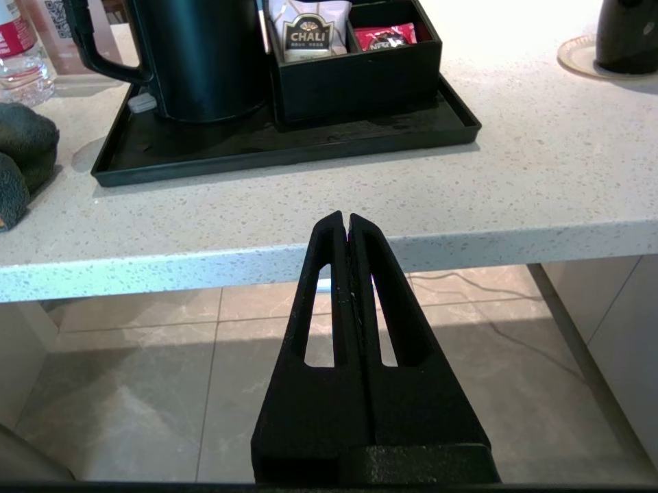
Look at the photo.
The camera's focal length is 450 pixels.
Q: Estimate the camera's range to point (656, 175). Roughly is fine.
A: It's about 15 in away.
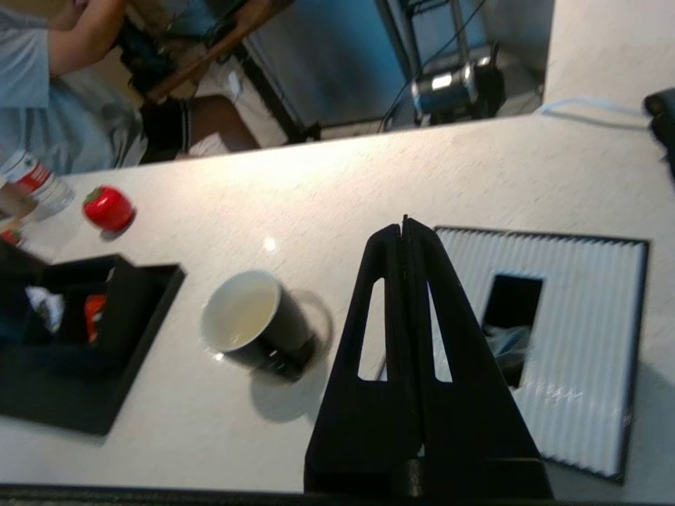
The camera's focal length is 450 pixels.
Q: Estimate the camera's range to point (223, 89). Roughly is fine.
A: It's about 71 in away.
